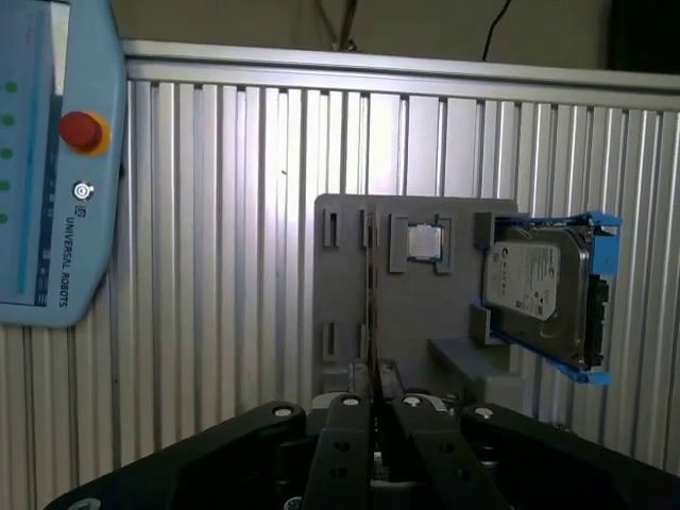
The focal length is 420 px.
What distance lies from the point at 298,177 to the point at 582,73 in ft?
1.019

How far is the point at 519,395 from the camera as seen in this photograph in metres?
0.294

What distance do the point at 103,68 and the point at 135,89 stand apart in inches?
1.44

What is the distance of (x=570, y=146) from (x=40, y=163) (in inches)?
19.81

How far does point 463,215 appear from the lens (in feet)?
1.373

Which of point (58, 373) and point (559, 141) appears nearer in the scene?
point (58, 373)

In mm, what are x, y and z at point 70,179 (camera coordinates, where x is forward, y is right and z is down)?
(357, -232, -70)

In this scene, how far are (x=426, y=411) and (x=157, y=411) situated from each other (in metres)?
0.385

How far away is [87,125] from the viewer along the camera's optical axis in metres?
0.337

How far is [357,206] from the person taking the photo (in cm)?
40.8

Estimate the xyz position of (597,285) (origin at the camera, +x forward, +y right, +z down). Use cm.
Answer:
(28.1, 17.4, 1.7)

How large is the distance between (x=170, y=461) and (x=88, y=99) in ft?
1.202

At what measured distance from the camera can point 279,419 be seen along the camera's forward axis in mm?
105

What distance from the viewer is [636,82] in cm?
43.1

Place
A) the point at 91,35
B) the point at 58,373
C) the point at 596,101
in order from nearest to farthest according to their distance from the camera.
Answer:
1. the point at 91,35
2. the point at 58,373
3. the point at 596,101

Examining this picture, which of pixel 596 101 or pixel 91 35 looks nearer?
pixel 91 35

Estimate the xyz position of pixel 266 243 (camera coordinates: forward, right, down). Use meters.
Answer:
(0.410, -0.073, -0.016)

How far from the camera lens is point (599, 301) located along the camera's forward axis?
0.282m

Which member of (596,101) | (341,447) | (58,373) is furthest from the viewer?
(596,101)

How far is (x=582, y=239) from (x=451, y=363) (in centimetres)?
14.7

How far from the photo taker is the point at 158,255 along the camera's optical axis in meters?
0.402

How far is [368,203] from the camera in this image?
40.9cm

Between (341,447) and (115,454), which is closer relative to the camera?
(341,447)
